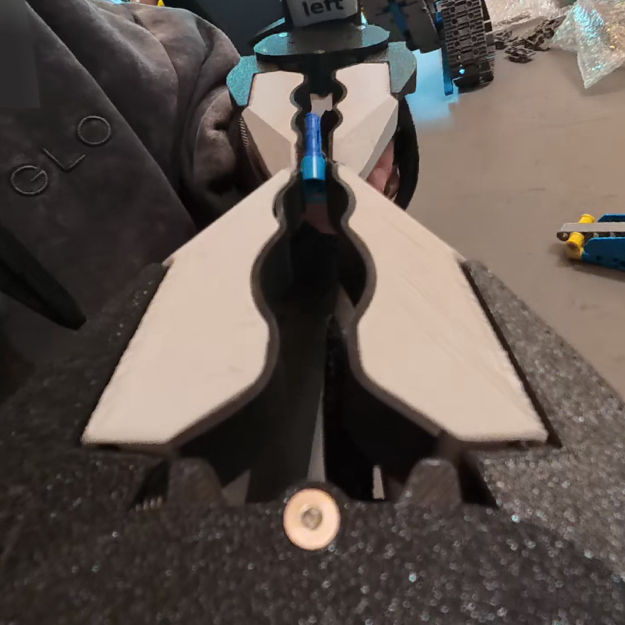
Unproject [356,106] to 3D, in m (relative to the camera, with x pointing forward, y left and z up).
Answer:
(0.174, -0.018, 0.082)

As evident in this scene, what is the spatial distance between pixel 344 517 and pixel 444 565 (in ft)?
0.036

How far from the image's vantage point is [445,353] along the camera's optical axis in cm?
7.8

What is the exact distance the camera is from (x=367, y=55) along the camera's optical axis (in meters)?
0.213

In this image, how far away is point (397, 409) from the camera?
71mm

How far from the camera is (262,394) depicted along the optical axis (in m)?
0.074

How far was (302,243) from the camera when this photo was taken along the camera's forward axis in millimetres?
332

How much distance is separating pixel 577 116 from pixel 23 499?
1.362 ft

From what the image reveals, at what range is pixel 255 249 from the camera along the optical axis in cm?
9.7

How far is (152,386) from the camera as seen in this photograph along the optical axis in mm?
74

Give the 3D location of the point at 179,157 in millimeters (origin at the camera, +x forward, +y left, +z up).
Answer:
(377, 111, 132)

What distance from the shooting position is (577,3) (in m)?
0.387

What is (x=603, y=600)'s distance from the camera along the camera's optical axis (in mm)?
52

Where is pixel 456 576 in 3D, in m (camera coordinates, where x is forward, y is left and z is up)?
(0.053, -0.014, -0.025)
